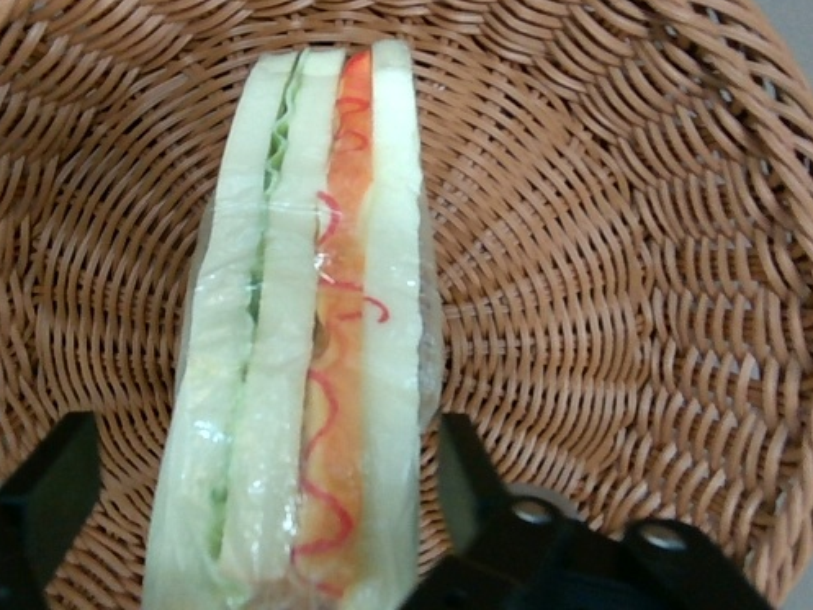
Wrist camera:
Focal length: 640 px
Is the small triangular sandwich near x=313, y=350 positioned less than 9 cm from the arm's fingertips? Yes.
